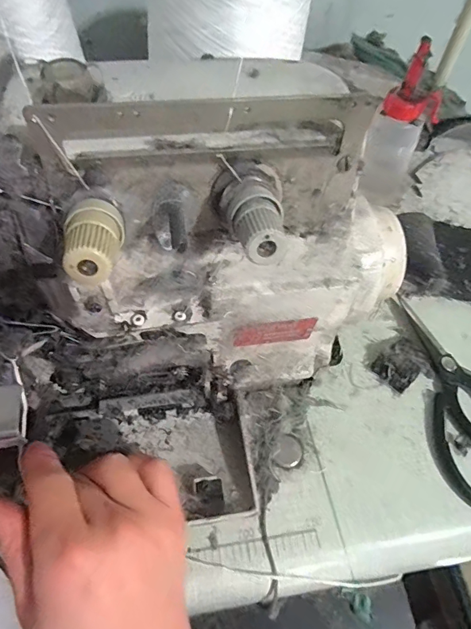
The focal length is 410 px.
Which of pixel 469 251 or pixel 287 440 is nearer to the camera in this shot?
pixel 287 440

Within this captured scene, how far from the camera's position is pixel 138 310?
0.246m

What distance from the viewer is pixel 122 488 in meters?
0.214

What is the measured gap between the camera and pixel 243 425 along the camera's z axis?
28.3 cm

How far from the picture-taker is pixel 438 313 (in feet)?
1.247

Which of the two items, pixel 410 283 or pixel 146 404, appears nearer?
pixel 146 404

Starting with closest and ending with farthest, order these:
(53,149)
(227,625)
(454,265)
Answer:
(53,149), (227,625), (454,265)

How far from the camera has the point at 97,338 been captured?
25.4cm

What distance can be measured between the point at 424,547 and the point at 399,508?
3.1cm

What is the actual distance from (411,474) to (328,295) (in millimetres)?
163

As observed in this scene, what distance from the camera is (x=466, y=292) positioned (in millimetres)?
381

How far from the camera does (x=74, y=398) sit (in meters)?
0.311

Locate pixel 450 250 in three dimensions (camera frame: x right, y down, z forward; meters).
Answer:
(0.205, -0.061, 0.393)

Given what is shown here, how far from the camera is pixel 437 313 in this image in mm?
380

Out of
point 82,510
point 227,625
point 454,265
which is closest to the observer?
point 82,510

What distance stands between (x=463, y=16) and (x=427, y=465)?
0.431m

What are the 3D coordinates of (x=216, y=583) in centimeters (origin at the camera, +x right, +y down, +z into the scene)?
(-1.2, 17.9, 27.5)

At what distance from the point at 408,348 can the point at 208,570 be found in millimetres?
233

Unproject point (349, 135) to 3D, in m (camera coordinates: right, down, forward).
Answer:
(0.049, -0.077, 0.178)

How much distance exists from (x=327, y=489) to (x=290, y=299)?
0.153 meters

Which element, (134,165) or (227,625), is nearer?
(134,165)

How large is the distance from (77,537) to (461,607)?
526mm

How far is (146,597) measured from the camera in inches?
7.24
